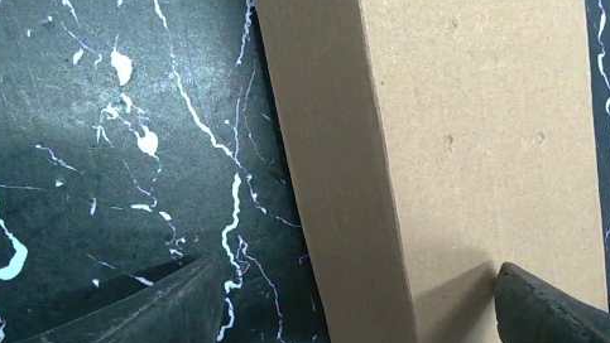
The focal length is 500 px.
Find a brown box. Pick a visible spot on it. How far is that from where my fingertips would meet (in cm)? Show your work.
Where the fingertips would meet: at (356, 274), depth ≈ 14.9 cm
Brown box: at (423, 25), depth ≈ 12.8 cm
Forward = object depth − fingertip depth = 12.8 − 14.9 = -2.1 cm
Right of the fingertips ≈ 1.8 cm
Down from the fingertips ≈ -6.7 cm
Distance = √(forward² + right² + down²) = √((-2.1)² + 1.8² + (-6.7)²) = 7.2 cm
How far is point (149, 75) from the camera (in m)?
0.143
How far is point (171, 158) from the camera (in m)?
0.149
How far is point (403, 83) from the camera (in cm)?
12.6
